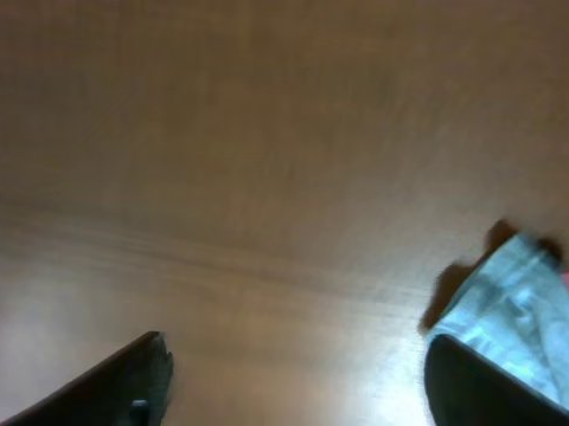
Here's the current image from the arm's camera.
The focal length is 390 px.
**Question:** Find the left/right offset of the light blue garment at (511, 315) relative to the tips of the gripper.
**Answer:** Right by 5.6 inches.

**Question:** Would the light blue garment at (511, 315) remain out ahead of the end effector after it moves 10 inches forward? True or false?
**Answer:** False.

